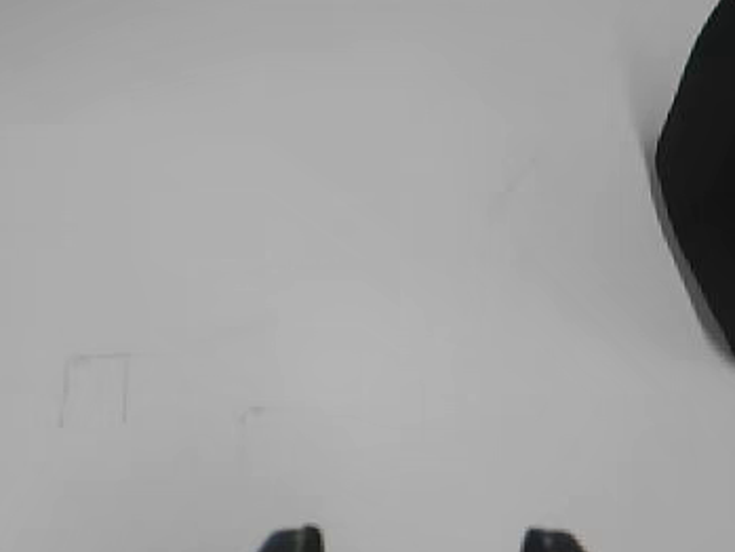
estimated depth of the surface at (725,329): 17.9 in
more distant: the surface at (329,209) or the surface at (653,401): The surface at (329,209)
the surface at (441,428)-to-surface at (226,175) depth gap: 4.6 in
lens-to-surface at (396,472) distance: 16.2 in
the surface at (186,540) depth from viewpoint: 15.4 in
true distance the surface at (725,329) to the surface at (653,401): 2.0 in
